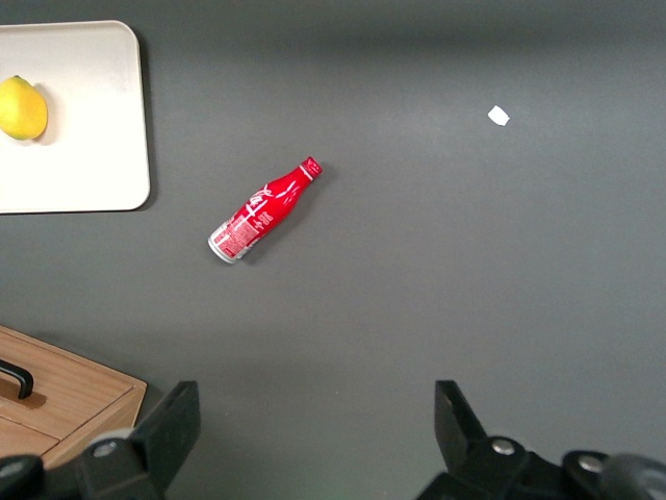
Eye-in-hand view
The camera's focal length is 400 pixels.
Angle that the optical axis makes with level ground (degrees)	84
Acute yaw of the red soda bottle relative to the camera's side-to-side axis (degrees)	42
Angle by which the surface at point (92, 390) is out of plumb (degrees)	3
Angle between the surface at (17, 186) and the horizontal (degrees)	1
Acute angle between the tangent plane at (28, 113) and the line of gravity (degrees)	19
